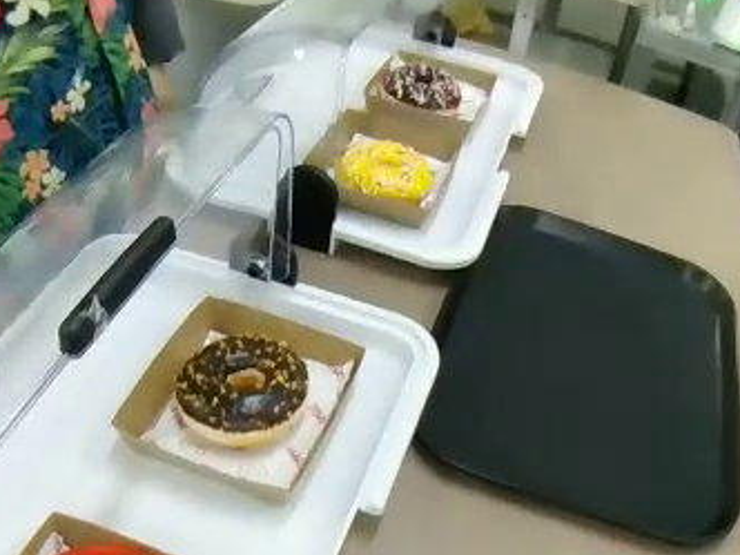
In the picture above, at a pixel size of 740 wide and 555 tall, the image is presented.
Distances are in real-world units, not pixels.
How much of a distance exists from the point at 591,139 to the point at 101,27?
0.570 meters

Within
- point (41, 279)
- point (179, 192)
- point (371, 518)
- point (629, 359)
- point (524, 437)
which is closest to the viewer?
point (41, 279)

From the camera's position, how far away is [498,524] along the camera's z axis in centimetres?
52.3

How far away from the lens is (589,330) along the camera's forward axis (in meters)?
0.689

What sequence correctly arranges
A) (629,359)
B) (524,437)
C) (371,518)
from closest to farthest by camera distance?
(371,518) → (524,437) → (629,359)

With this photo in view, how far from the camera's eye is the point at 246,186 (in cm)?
54.8

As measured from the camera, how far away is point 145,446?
50.3 cm

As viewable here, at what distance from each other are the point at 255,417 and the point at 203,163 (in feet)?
0.560

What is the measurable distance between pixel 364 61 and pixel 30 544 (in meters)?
0.735

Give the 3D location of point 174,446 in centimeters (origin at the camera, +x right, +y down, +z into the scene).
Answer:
(-13.1, 11.3, 52.3)

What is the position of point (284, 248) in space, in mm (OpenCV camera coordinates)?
(-64, -22, 608)

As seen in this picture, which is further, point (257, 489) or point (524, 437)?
point (524, 437)

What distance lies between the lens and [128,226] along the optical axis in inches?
16.63

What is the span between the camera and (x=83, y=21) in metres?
0.687

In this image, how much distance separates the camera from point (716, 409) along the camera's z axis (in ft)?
2.102

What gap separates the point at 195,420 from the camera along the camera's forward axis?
0.520 m

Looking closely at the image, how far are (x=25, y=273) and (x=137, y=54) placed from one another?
49.5cm

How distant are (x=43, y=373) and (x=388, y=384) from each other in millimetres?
314

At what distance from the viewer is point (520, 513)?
1.744 feet

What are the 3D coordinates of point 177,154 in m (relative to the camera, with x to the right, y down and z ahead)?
(-0.118, -0.078, 0.488)

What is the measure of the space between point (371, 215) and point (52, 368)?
18.17 inches

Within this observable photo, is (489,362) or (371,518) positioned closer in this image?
(371,518)

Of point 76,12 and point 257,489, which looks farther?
point 76,12
